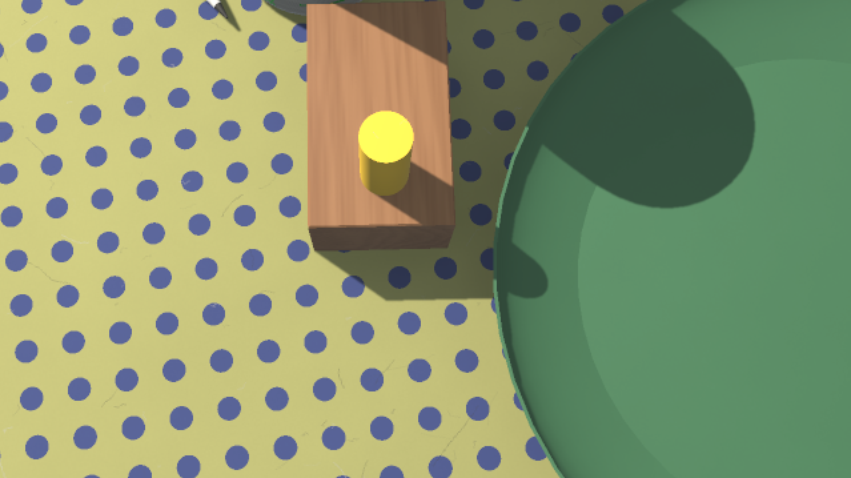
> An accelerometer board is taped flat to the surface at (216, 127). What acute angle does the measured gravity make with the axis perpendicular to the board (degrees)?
0 degrees
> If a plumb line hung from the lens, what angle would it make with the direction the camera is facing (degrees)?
14 degrees
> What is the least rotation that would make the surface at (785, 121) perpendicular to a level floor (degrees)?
90 degrees
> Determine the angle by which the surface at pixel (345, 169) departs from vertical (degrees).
90 degrees
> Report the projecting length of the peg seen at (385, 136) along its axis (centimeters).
3 cm
